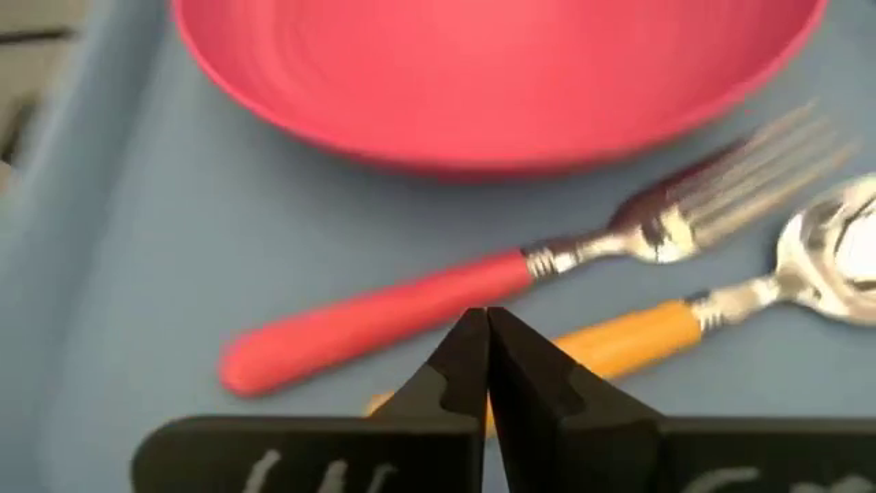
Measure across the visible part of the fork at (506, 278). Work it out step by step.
Physical span ≈ 21.1 cm
Opposite edges: (232, 390), (833, 146)
Apparent span = √((833 − 232)² + (390 − 146)²) = 649 px
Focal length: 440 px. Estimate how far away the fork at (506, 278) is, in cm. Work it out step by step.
Distance = focal length × physical span / apparent span = 440 × 21.1 / 649 = 14.3 cm
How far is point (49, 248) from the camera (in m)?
0.144
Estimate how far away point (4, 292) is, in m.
0.131
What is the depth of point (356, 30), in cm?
19.0
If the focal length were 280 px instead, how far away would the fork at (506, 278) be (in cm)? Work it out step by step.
Distance = focal length × physical span / apparent span = 280 × 21.1 / 649 = 9.1 cm
